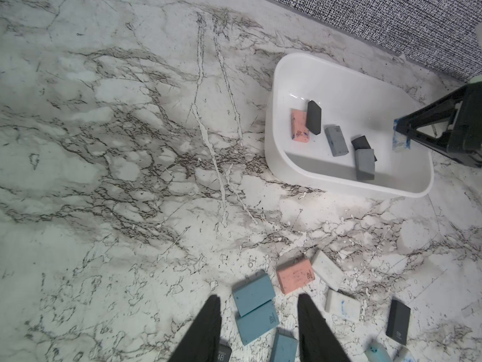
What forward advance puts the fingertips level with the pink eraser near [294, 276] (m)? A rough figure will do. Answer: 0.11 meters
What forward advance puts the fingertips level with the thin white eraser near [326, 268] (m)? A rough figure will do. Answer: 0.13 meters
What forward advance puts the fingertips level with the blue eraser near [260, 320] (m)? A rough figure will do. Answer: 0.08 meters
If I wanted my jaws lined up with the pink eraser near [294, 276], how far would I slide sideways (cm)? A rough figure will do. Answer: Right 5 centimeters
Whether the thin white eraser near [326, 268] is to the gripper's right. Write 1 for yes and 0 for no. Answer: 1
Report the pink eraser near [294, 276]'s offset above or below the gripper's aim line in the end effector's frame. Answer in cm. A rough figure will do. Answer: Down 12 centimeters
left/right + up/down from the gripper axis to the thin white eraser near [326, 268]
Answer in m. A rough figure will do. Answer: Right 0.09 meters, then down 0.12 meters
